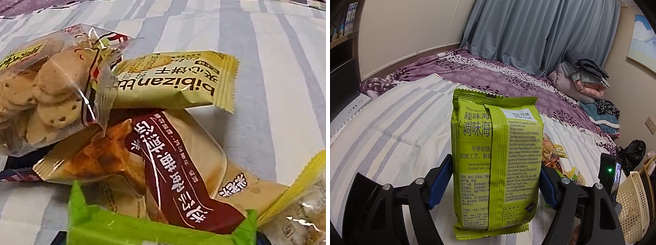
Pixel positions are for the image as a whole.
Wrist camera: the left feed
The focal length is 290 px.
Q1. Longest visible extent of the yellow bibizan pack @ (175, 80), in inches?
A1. roughly 2.2 inches

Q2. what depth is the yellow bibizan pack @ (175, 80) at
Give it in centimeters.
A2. roughly 12.3 centimeters

